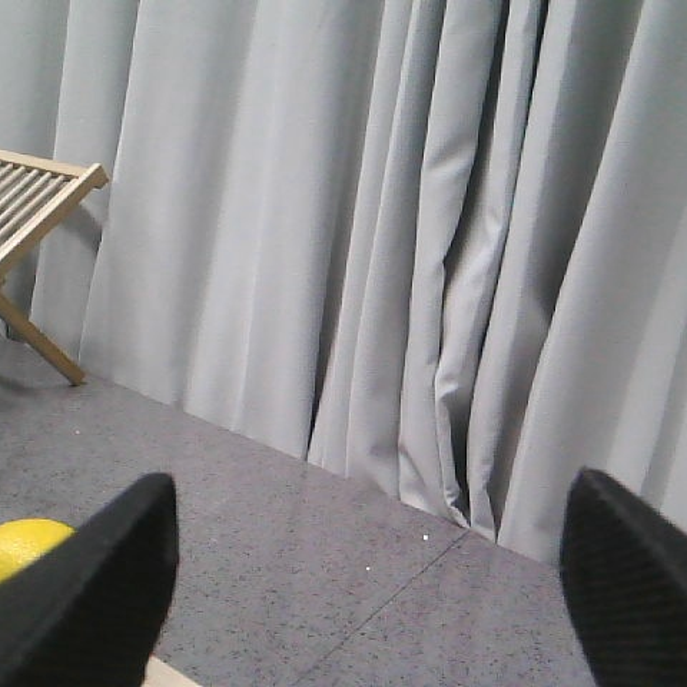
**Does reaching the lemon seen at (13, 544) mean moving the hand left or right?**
Left.

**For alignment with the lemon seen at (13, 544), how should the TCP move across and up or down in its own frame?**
Left by 20.9cm, then down by 18.8cm.

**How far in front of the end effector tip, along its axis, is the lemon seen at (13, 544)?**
Around 24.1cm.

